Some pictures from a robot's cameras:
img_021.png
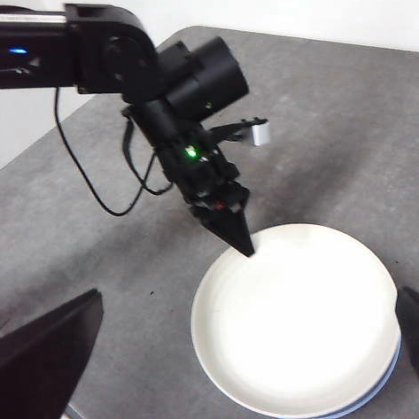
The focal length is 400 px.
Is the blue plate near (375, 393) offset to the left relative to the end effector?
nope
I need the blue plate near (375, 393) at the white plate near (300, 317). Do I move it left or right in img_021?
left
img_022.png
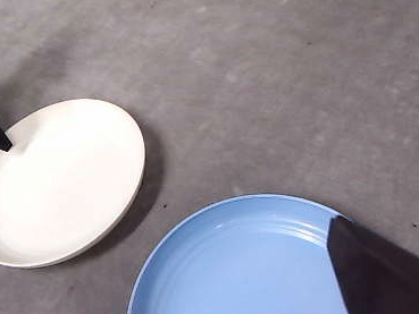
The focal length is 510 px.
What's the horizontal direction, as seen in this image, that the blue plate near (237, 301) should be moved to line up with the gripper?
left
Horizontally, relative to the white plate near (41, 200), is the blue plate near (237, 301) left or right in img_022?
right
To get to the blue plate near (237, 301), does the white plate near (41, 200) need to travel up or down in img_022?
down
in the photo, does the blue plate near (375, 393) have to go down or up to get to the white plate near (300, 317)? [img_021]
up
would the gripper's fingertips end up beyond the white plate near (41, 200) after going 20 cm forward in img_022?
nope
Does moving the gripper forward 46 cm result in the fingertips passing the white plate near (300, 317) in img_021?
yep
